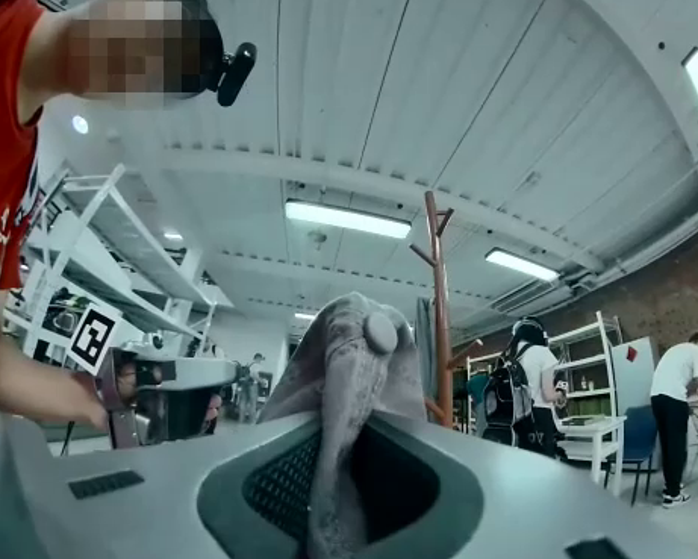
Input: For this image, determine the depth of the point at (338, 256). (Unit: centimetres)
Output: Roughly 328.7 cm
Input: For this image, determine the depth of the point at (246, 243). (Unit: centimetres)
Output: Roughly 311.5 cm
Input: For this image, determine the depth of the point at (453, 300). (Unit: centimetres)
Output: Roughly 405.7 cm
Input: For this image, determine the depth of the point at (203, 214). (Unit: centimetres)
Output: Roughly 260.2 cm
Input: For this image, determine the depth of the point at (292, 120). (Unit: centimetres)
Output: Roughly 158.4 cm
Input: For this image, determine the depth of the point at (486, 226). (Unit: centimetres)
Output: Roughly 220.9 cm
